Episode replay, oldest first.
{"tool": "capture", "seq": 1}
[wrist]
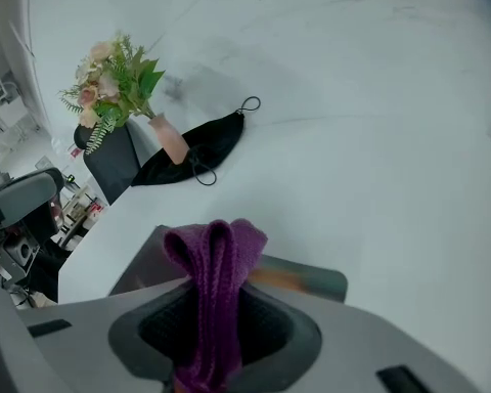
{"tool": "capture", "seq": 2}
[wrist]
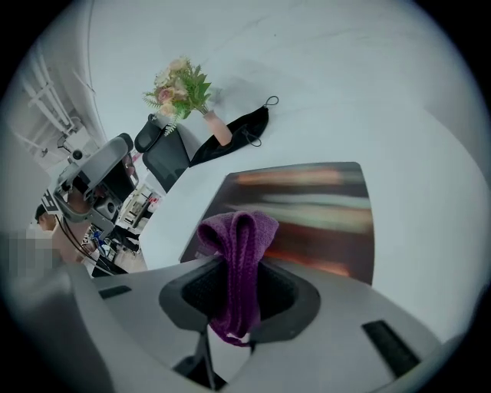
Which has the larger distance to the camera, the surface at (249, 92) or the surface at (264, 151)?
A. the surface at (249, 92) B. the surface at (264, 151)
A. the surface at (249, 92)
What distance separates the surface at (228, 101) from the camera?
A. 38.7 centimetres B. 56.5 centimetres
A. 38.7 centimetres
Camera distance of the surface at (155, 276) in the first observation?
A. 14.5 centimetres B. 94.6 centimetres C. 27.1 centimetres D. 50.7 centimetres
A. 14.5 centimetres
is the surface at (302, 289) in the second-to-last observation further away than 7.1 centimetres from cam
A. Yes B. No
A. Yes
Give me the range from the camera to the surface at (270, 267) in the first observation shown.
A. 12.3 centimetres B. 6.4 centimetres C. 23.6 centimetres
A. 12.3 centimetres
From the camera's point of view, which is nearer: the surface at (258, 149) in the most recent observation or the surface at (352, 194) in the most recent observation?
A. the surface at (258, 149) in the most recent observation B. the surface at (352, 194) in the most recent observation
B. the surface at (352, 194) in the most recent observation
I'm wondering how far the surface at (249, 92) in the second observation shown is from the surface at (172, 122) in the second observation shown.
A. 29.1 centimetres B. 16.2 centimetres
A. 29.1 centimetres
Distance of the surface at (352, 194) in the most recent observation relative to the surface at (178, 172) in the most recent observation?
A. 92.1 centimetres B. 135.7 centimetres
A. 92.1 centimetres
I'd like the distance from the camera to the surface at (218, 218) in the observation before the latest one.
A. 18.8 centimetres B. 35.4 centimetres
A. 18.8 centimetres
